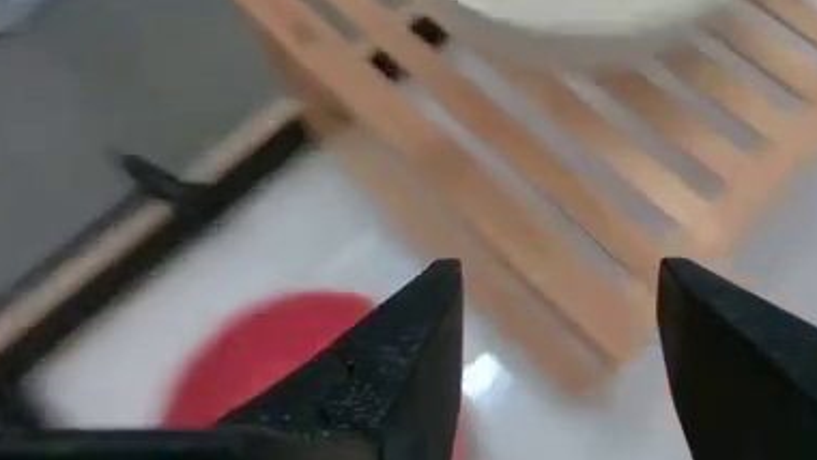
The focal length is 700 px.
The alignment correction needed for the red bowl located at (267, 347) in the gripper's own frame is 0.136m left and 0.163m down.
The fingertips would draw level with the red bowl located at (267, 347) after a forward move of 0.224m.
